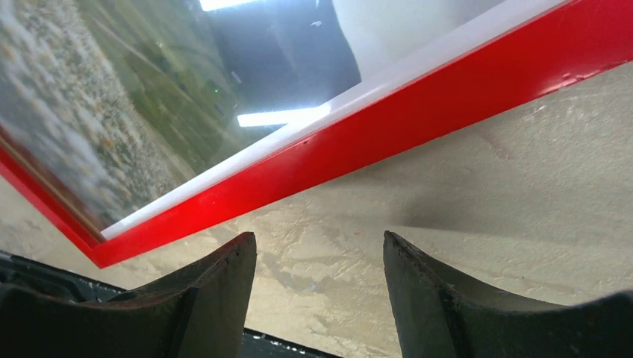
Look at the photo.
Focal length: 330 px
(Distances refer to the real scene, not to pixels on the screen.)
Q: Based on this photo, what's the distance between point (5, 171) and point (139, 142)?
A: about 151 mm
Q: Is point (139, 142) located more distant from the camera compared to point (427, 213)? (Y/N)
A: Y
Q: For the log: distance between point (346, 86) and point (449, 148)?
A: about 47 mm
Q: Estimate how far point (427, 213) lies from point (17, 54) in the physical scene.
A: about 243 mm
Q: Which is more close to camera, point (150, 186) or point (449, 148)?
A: point (449, 148)
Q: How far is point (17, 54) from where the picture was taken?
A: about 184 mm
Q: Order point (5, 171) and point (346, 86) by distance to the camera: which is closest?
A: point (346, 86)
